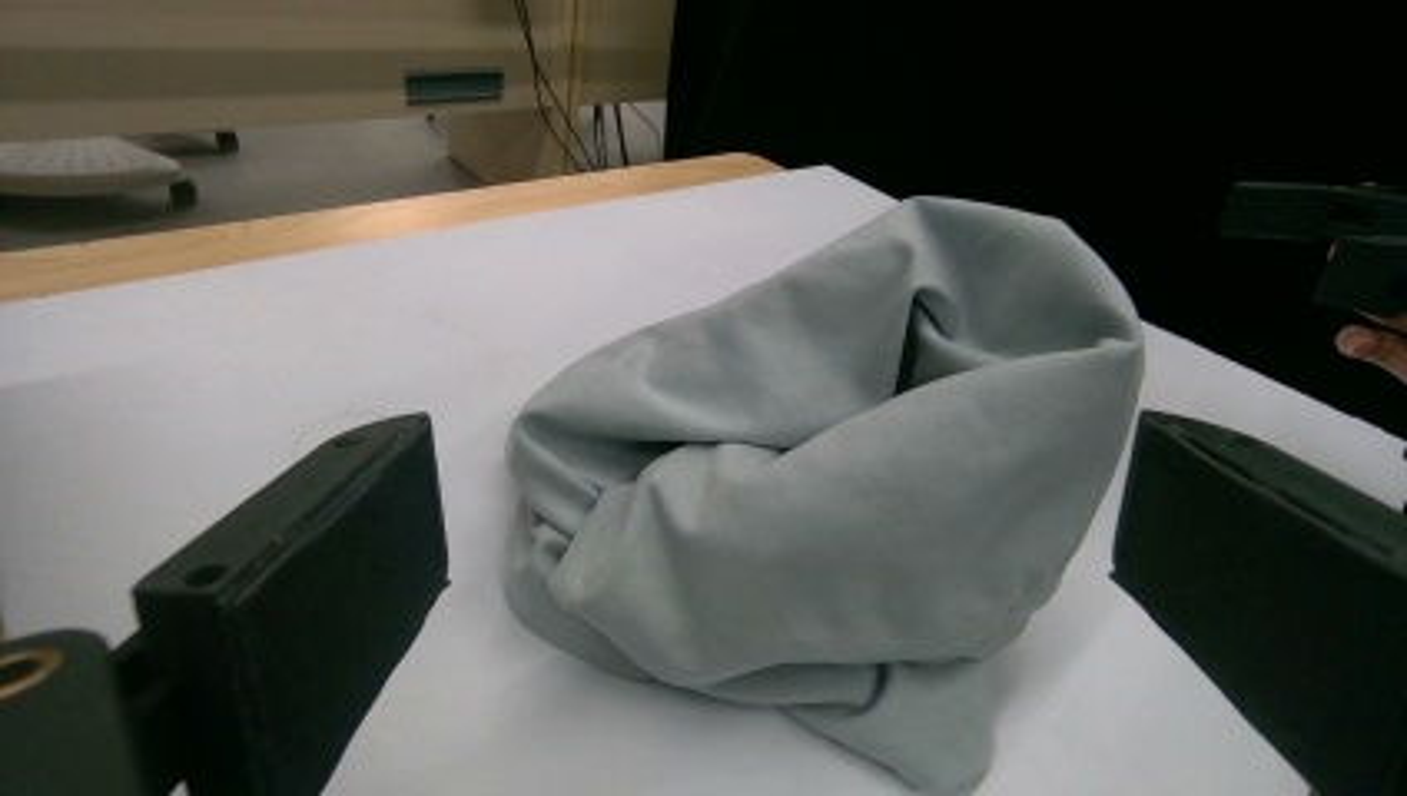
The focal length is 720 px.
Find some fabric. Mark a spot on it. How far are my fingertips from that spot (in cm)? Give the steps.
Where the fingertips would meet: at (765, 446), depth ≈ 11.4 cm
Fabric: at (814, 469), depth ≈ 20.3 cm
Forward = object depth − fingertip depth = 20.3 − 11.4 = 8.9 cm
Right of the fingertips ≈ 2.1 cm
Down from the fingertips ≈ 1.2 cm
Distance = √(forward² + right² + down²) = √(8.9² + 2.1² + 1.2²) = 9.2 cm
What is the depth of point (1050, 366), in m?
0.190
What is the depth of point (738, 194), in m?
0.605
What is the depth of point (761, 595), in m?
0.206
